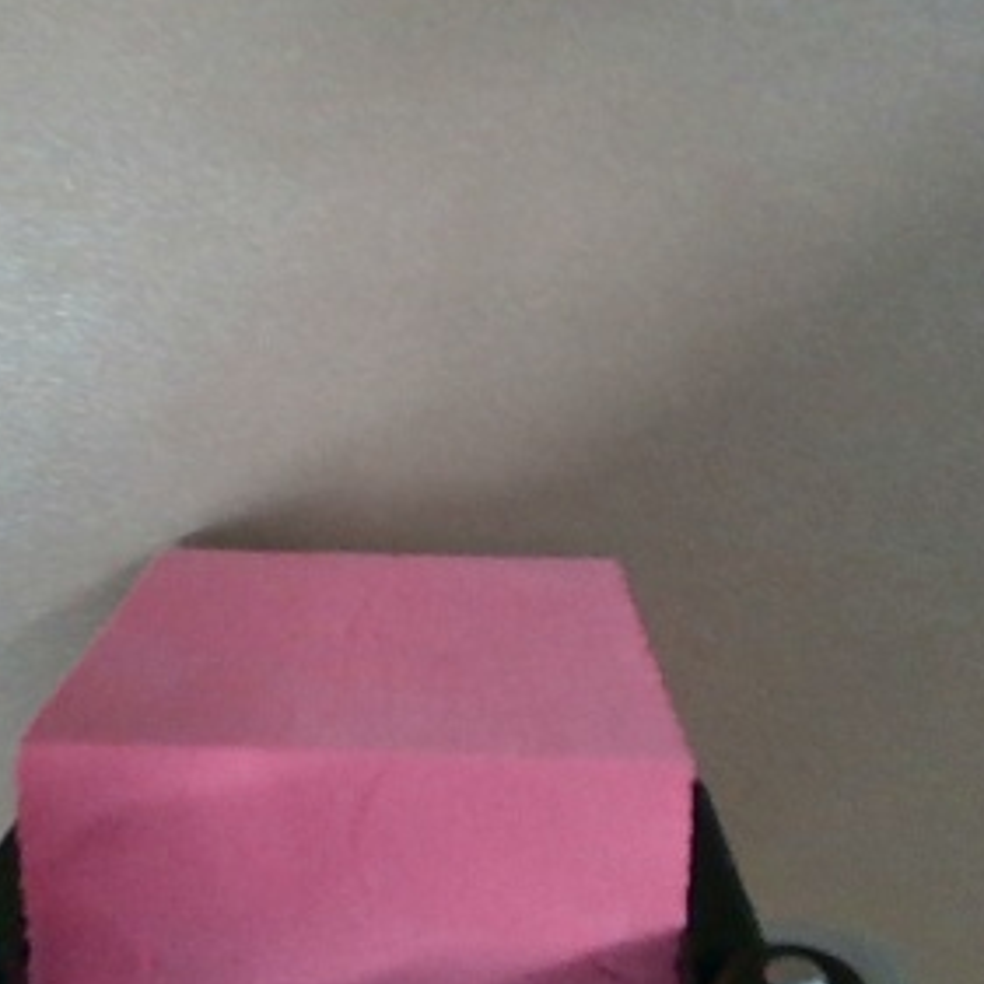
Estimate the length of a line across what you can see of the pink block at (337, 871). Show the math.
Actual size ≈ 6.0 cm
Opposite edges: (26, 871), (684, 871)
Size in the image = 684 − 26 = 658 px
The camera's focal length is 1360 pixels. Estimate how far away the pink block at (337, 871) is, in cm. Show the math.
Depth = focal length × actual size ÷ size in the image = 1360 × 6.0 ÷ 658 = 12.4 cm
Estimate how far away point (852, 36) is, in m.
0.171
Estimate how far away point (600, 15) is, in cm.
17.0
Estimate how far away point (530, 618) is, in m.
0.156
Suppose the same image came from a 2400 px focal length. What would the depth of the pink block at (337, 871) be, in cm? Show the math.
Depth = focal length × actual size ÷ size in the image = 2400 × 6.0 ÷ 658 = 21.9 cm
